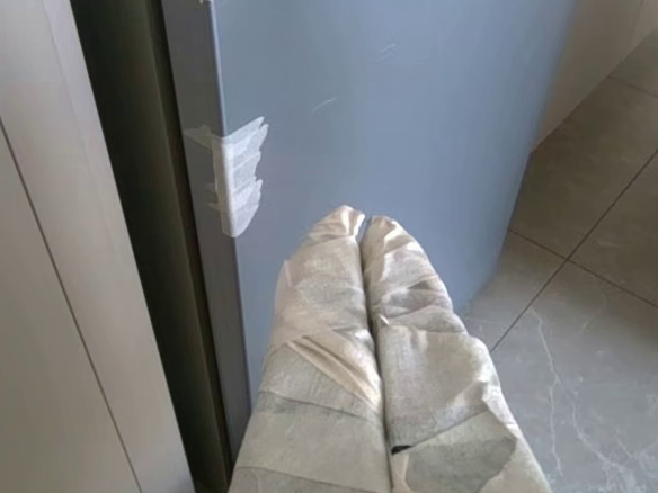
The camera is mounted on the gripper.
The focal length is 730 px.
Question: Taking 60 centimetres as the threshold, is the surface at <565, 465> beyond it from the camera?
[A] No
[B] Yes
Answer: [B]

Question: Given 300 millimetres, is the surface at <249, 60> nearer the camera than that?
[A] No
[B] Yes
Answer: [A]

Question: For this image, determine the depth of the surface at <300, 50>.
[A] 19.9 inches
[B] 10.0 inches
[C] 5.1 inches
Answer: [A]

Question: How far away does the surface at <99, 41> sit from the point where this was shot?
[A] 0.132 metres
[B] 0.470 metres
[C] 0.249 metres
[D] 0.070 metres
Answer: [B]

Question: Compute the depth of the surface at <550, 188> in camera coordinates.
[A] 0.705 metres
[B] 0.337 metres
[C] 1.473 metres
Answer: [C]

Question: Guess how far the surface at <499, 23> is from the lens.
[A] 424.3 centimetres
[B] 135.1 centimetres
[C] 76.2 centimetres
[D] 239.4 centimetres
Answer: [C]

